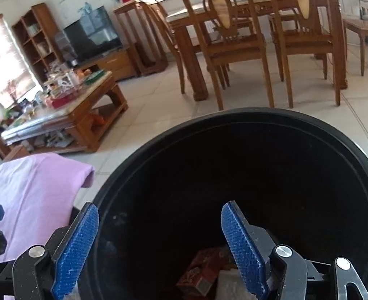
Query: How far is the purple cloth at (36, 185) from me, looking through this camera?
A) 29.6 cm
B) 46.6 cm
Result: A
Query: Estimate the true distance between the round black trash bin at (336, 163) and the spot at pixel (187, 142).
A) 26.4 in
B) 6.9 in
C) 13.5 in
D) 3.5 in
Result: B
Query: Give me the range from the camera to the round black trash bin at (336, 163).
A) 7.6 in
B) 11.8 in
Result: A
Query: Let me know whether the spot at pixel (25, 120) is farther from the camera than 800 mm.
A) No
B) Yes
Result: B
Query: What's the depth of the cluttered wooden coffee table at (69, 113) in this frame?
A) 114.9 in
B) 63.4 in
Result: B
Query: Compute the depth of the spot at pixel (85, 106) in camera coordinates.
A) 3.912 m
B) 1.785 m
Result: B
